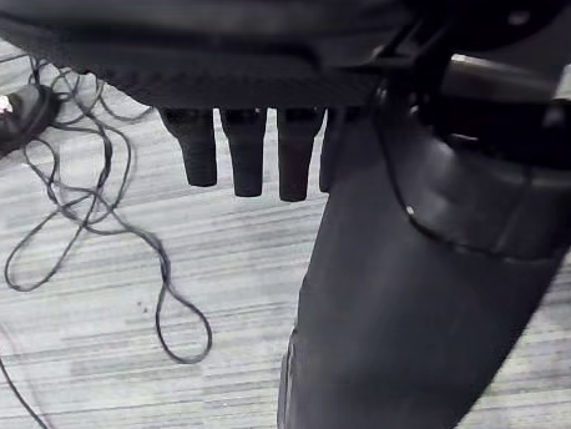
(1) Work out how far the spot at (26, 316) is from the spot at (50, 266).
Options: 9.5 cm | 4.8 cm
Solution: 9.5 cm
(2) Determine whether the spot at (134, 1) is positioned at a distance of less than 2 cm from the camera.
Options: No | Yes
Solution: No
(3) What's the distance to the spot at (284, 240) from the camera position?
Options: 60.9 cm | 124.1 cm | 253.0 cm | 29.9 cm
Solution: 60.9 cm
